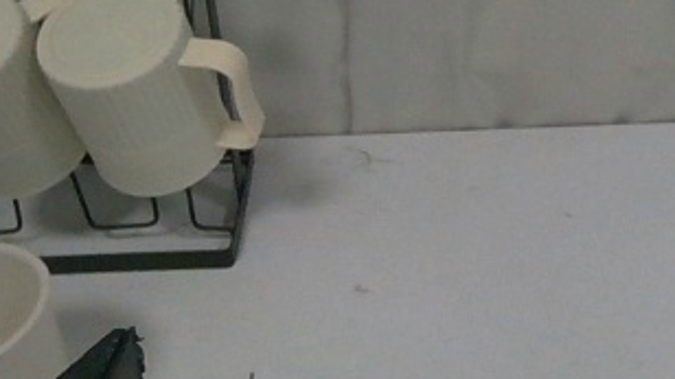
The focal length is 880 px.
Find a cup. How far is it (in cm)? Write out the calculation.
Location: (130, 73)
Endpoints: (73, 123), (220, 40)
Size in the image = sqrt((220 - 73)^2 + (123 - 40)^2) = 169 px
True size ≈ 8.6 cm
Distance = focal length * true size / size in the image = 880 * 8.6 / 169 = 44.8 cm
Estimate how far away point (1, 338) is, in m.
0.41
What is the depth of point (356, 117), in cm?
63.8
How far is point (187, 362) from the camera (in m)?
0.46
